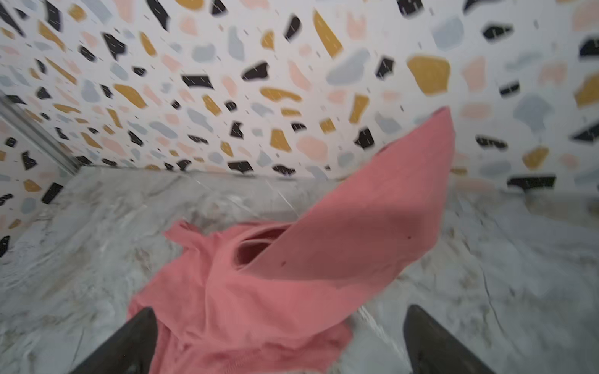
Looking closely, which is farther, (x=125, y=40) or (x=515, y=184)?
(x=515, y=184)

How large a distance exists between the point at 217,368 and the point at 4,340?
1.292 ft

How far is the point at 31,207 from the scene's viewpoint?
0.613 meters

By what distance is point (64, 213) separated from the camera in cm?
56.5

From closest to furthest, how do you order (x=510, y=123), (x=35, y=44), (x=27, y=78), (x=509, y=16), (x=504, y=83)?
(x=509, y=16) < (x=504, y=83) < (x=510, y=123) < (x=35, y=44) < (x=27, y=78)

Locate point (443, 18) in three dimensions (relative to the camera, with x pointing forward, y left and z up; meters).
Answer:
(0.276, -0.153, 0.168)

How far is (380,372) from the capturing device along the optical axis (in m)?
0.315

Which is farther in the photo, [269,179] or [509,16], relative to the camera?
[269,179]

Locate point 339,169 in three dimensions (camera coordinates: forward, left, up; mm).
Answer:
(488, -74, 31)

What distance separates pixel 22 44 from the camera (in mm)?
410

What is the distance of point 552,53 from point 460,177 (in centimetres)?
19.3

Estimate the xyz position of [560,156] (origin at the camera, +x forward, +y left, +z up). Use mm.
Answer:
(371, -350, 40)

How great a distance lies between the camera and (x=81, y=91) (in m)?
0.470

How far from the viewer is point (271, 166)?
0.528 metres

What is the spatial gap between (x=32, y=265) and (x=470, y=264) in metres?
0.781

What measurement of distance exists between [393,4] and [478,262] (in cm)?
32.2

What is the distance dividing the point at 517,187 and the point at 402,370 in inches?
12.43

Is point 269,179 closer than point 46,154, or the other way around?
point 269,179

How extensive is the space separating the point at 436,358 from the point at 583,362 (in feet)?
1.149

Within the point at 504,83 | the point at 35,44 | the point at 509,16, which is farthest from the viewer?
the point at 35,44

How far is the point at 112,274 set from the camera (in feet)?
1.474

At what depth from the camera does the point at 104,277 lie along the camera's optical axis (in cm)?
44.9

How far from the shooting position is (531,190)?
41.8 centimetres
